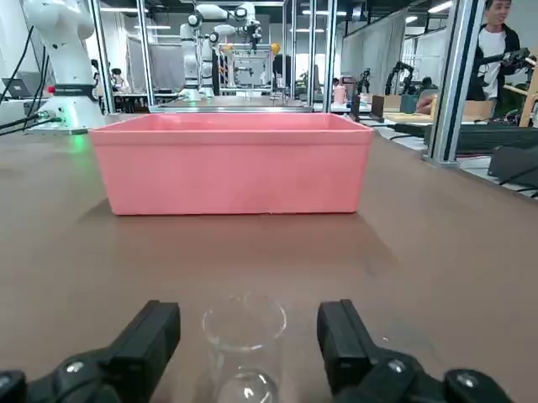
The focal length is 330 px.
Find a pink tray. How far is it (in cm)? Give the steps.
Position in the image: (178, 163)
Edge pixels: (99, 164), (366, 161)
Span in the image = sqrt((366 - 99)**2 + (164 - 161)**2) = 267 px
Physical span ~ 30.1 cm
Distance from the camera = focal length * physical span / span in the image = 330 * 30.1 / 267 = 37.2 cm
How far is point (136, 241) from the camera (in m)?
0.327
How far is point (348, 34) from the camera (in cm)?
549.5
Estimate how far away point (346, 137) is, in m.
0.358
